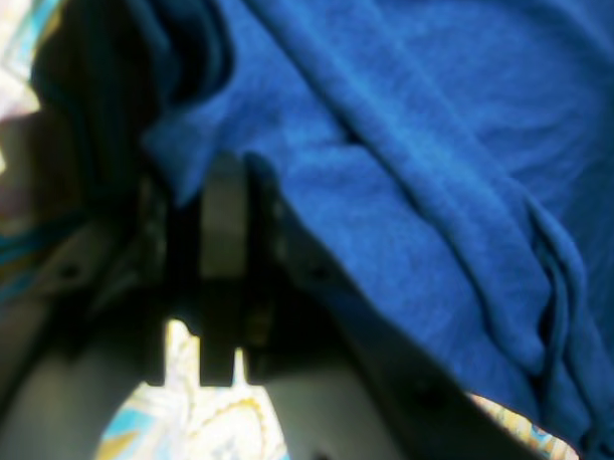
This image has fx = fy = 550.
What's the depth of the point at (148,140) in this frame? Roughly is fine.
11 cm

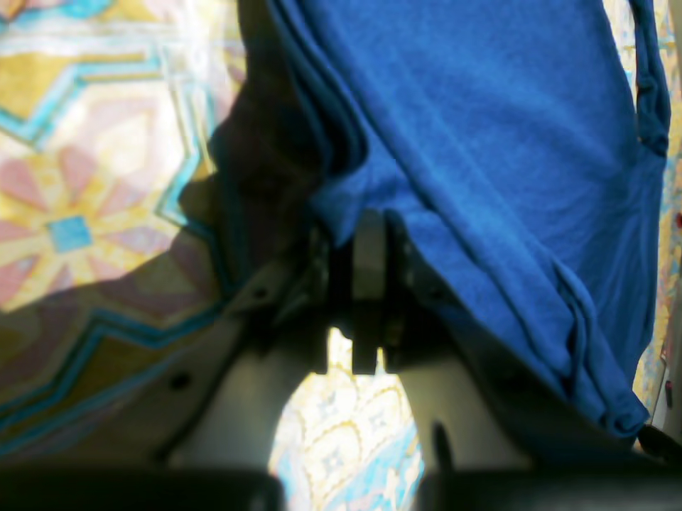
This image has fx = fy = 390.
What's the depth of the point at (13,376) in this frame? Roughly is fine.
9 cm

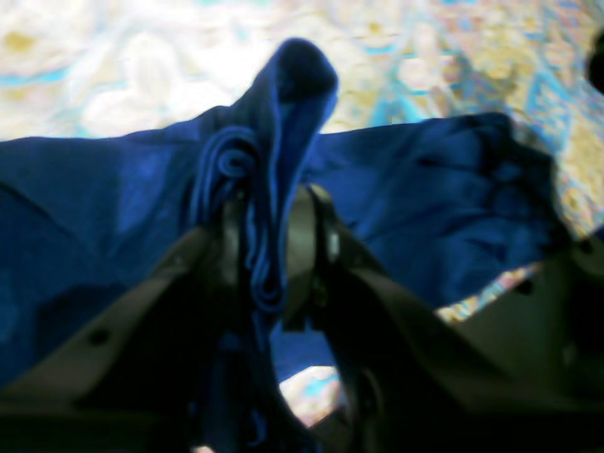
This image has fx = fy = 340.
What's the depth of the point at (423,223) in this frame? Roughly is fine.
27 cm

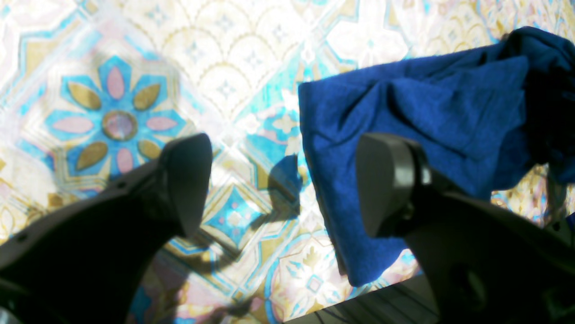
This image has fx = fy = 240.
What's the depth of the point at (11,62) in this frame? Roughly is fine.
12 cm

